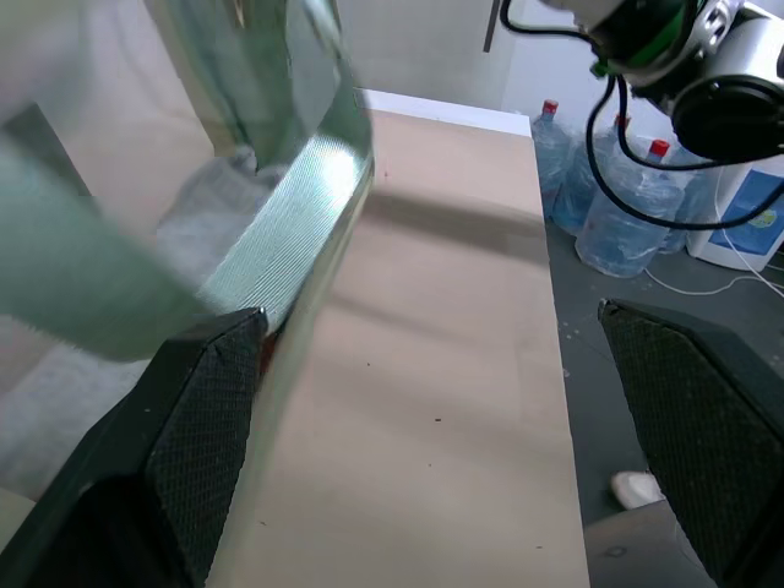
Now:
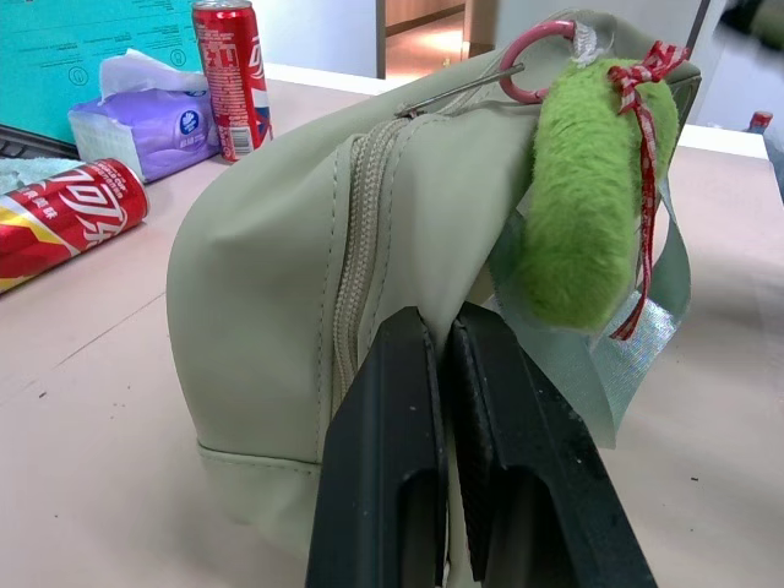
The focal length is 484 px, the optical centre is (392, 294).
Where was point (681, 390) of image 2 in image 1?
[427, 338]
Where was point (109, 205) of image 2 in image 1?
out of view
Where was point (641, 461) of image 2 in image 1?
[382, 406]
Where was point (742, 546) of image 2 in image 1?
[457, 464]
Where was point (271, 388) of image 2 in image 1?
out of view
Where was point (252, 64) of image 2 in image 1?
out of view
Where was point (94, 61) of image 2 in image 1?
out of view
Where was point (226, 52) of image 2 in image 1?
out of view
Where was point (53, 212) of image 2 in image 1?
out of view
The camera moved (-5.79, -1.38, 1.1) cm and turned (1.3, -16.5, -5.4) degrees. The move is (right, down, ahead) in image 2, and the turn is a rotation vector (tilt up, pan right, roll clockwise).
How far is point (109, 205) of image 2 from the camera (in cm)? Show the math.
Same point in image 1: out of view, so can't triangulate
Depth ≈ 34.6 cm
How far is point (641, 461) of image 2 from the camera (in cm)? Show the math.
Same point in image 1: (382, 406)
Lens distortion: small
Corrected for the turn = (382, 406) rotated by (-1.3, 16.5, 5.4) degrees = (513, 427)
Parallax in x = 513 − 641 = -128 px
Pixels from centre = 513 − 392 = 121 px
Depth = (focal length × move right − pixels from centre × move ahead) ÷ parallax = (484 × (-5.79) − 121 × 1.1) ÷ (-128) = (-2802.36 − 133.1) ÷ (-128) = -2935.46 ÷ (-128) = 22.9 cm
